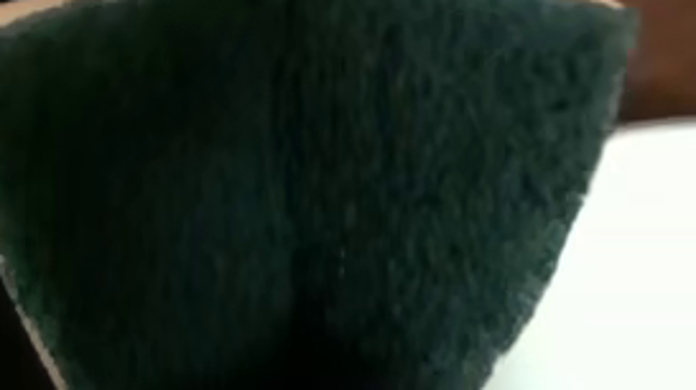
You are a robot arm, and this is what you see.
[INFO] the point at (131, 179) range from camera: 2.6 in
[INFO] viewer distance to the point at (197, 355): 2.7 in
[INFO] camera depth of the point at (337, 230): 2.7 in
[INFO] the point at (651, 44) or the sponge at (286, 207) nearer camera: The sponge at (286, 207)
[INFO] the point at (534, 115) z-depth: 2.7 in
[INFO] the point at (243, 263) distance from viewpoint: 2.7 in
[INFO] distance from camera to the point at (393, 312): 2.8 in
[INFO] point-to-point distance the sponge at (286, 207)–the point at (651, 44): 5.1 in
